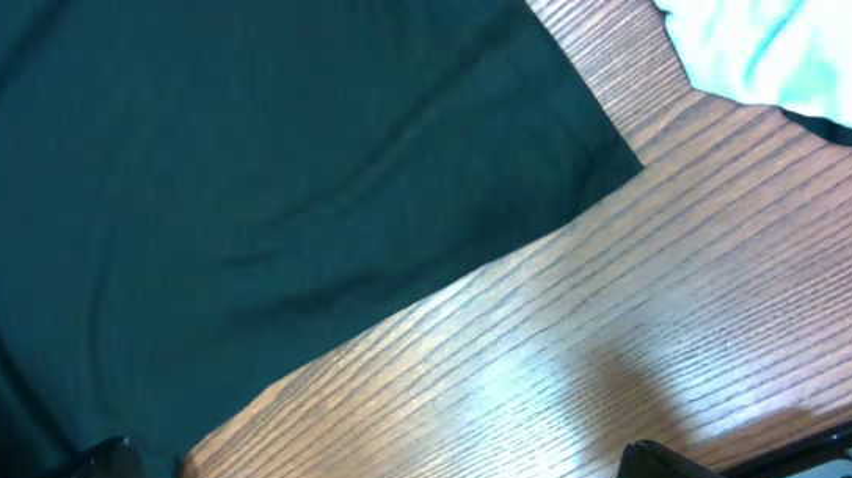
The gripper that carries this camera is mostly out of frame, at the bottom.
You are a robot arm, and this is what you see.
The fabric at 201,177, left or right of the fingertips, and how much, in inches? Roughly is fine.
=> Left by 5 in.
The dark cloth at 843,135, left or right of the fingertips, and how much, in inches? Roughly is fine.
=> Right by 9 in.
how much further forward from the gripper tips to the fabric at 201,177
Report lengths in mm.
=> 271 mm.
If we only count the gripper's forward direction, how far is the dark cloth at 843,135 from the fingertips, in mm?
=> 183 mm.
